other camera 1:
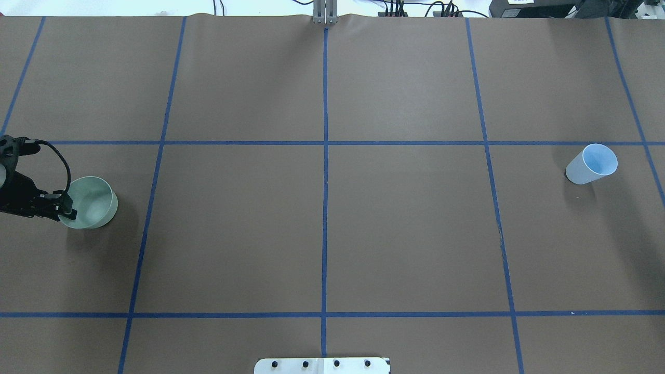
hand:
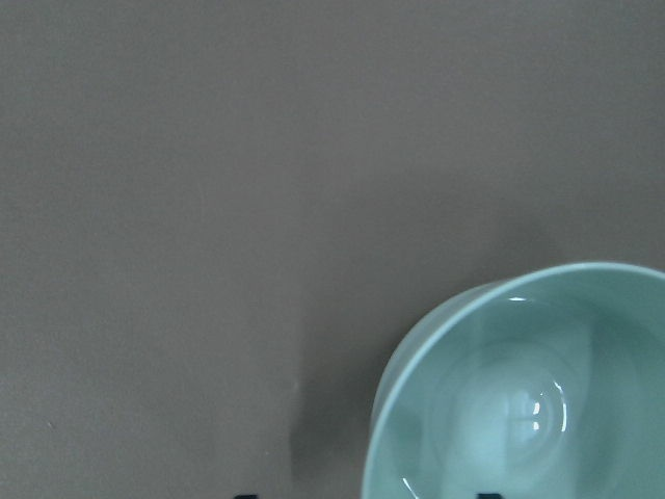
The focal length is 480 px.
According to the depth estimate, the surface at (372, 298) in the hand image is 170 mm from the camera.
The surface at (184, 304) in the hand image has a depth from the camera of 164 mm.
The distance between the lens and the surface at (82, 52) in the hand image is 154 mm.
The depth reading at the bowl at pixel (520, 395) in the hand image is 171 mm.
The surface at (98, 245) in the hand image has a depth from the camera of 159 mm.
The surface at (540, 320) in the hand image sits 169 mm from the camera.
